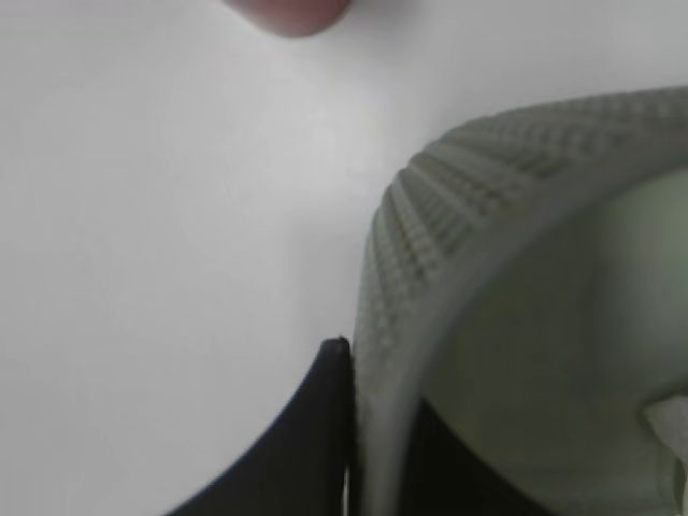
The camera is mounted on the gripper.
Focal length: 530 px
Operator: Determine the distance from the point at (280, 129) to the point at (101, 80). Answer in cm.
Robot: 7.7 centimeters
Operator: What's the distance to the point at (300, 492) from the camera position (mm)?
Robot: 65 millimeters
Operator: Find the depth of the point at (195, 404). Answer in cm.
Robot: 26.2 centimeters
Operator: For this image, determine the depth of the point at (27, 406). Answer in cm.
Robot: 26.6 centimeters
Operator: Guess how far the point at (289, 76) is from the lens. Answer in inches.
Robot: 8.7 inches
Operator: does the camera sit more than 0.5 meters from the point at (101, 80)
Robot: No
